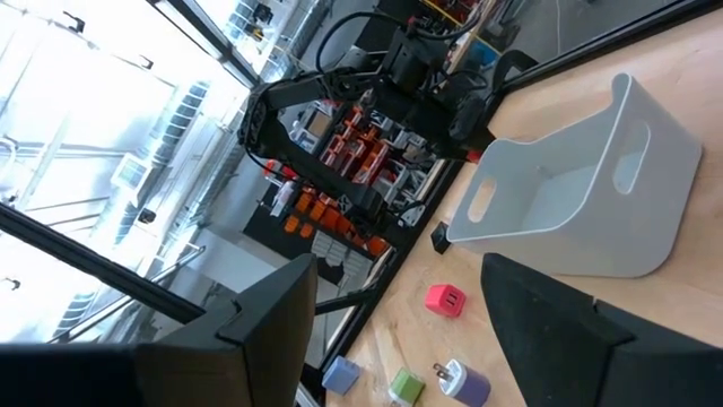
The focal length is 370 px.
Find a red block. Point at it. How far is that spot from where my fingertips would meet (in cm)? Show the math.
Where the fingertips would meet: pixel (398, 269), depth: about 10.9 cm
Red block: pixel (445, 299), depth: about 45.5 cm
Ahead = object depth - fingertip depth = 45.5 - 10.9 = 34.6 cm
Right of the fingertips: about 9.2 cm
Down from the fingertips: about 9.6 cm
Distance = sqrt(ahead^2 + right^2 + down^2) = sqrt(34.6^2 + 9.2^2 + 9.6^2) = 37.1 cm
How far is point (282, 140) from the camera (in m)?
0.695
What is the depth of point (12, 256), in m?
3.010
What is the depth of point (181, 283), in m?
4.833
